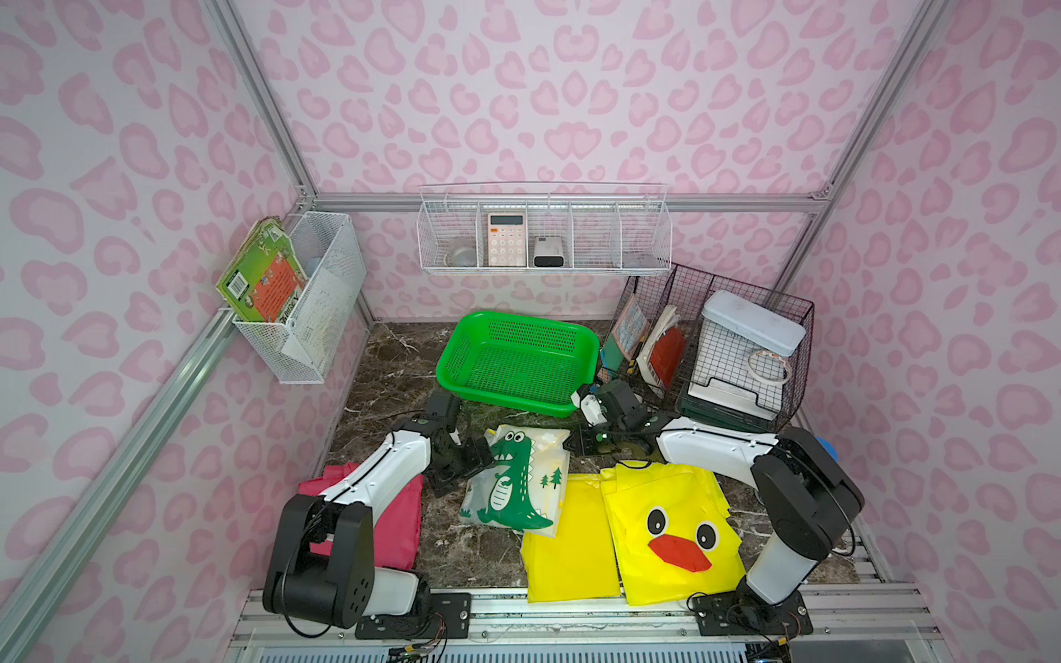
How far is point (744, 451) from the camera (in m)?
0.526
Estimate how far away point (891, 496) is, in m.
0.830
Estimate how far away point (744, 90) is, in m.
0.823
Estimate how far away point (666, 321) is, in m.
1.052
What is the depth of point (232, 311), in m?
0.686
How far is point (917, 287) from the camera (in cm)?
77.4
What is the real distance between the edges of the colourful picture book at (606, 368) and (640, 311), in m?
0.207
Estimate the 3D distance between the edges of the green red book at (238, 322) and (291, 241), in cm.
18.6
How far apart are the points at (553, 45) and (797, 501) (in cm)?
84.1
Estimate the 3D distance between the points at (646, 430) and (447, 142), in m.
0.725
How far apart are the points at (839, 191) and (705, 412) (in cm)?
58.8
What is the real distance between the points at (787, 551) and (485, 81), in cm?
93.9
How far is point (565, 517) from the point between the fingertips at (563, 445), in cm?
14.6
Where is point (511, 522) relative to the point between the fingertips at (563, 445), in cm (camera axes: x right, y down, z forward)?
-10.5, 13.9, -6.9
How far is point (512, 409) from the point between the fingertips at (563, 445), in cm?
19.3
